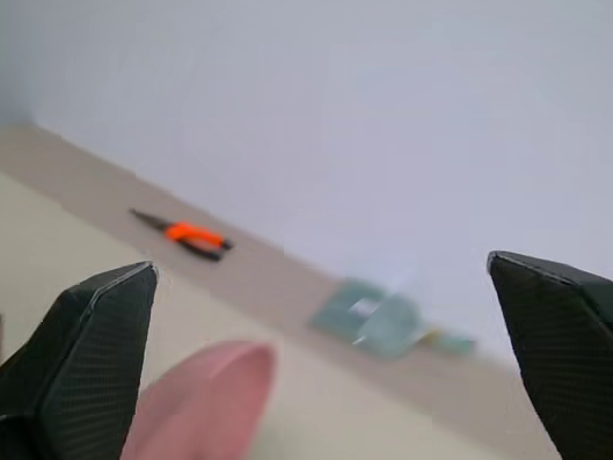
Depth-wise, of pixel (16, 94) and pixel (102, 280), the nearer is pixel (102, 280).
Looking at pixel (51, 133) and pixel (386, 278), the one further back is pixel (51, 133).
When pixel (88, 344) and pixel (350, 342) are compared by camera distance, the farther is pixel (350, 342).
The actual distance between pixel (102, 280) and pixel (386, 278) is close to 57.9 cm.
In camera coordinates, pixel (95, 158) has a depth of 82.6 cm.
